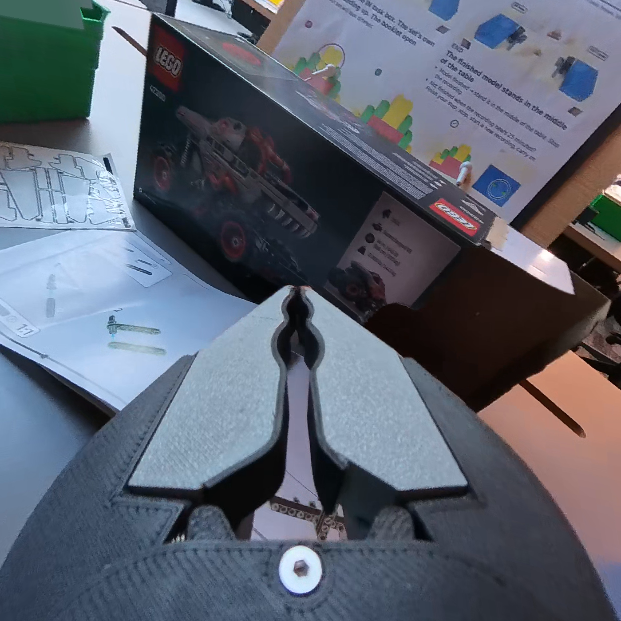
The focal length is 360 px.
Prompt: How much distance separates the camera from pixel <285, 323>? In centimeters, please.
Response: 11.0 centimeters

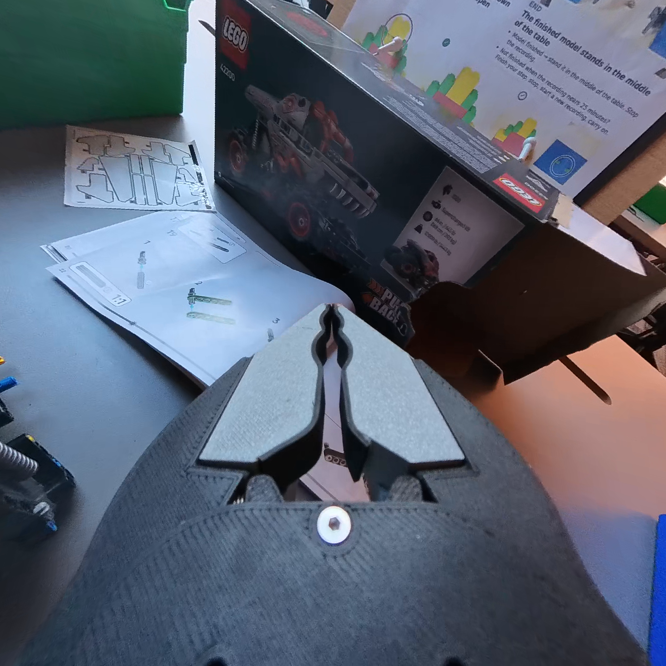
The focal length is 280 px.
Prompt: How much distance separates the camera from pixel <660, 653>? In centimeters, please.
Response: 17.8 centimeters

